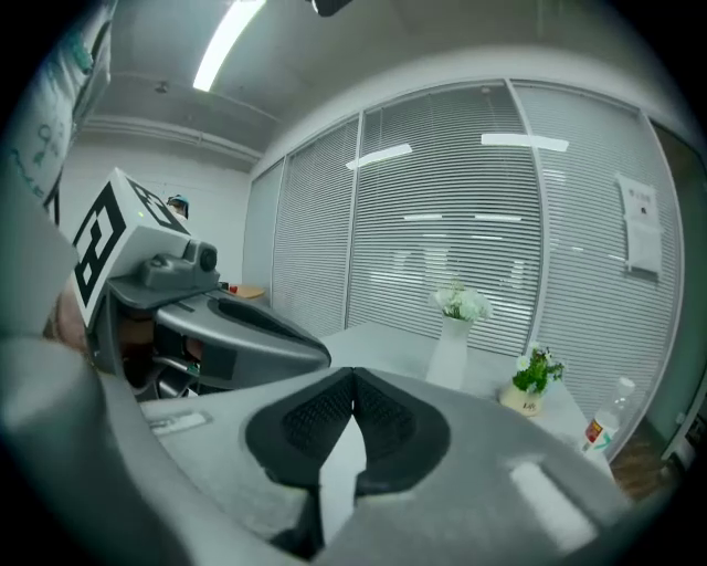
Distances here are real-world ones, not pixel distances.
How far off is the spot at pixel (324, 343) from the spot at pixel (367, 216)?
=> roughly 83.9 cm
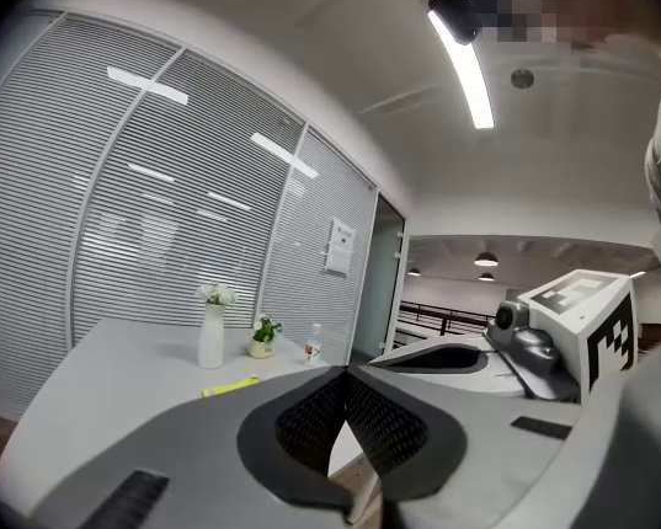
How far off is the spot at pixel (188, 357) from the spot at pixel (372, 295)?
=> roughly 253.0 cm
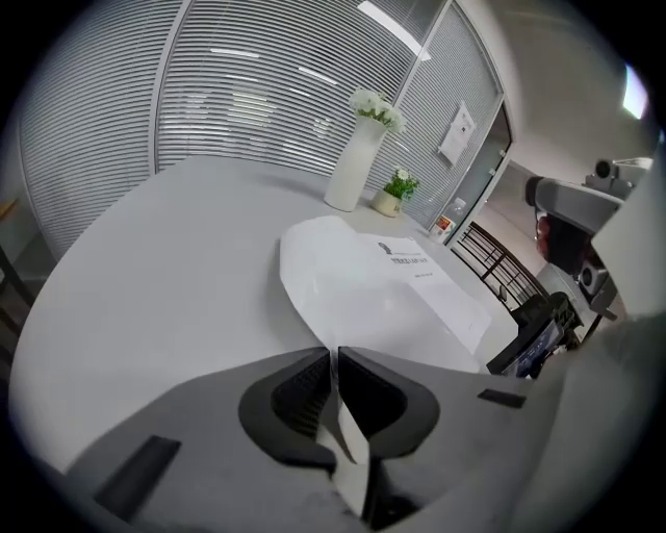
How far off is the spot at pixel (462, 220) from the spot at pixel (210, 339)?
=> roughly 279.8 cm
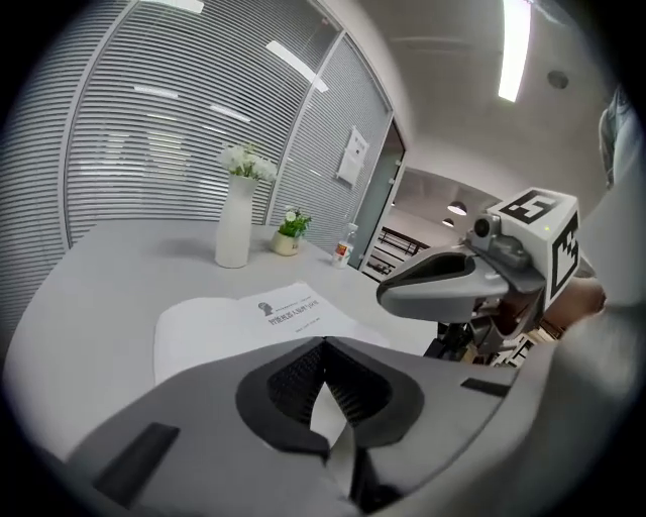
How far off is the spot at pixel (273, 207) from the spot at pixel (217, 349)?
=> roughly 91.4 cm
